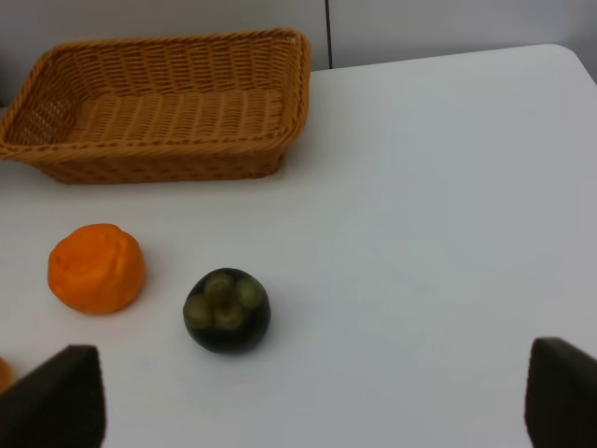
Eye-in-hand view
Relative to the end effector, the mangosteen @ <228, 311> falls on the left.
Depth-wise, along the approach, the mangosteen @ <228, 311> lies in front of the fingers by 0.235 meters.
